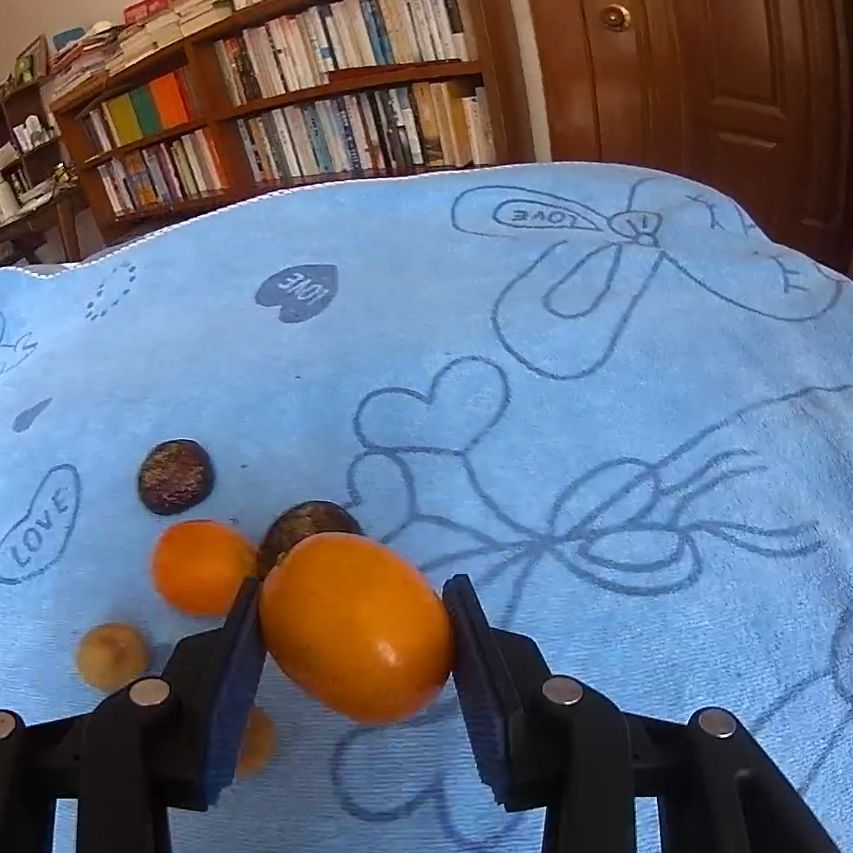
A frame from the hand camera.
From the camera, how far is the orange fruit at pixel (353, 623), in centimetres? 9.5 cm
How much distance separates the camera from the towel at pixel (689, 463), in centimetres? 19.2 cm
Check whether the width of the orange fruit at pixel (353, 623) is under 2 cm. no
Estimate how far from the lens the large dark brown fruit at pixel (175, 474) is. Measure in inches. 9.2 in
